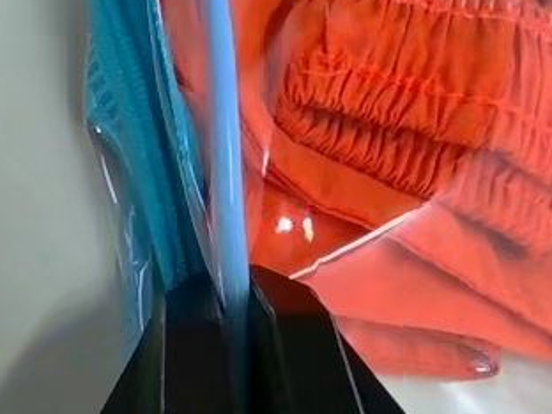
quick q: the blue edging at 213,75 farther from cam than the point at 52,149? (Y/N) N.
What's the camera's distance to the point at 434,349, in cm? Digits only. 12.1
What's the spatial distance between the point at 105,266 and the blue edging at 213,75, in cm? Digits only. 3.7
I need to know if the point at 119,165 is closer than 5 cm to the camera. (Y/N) N.
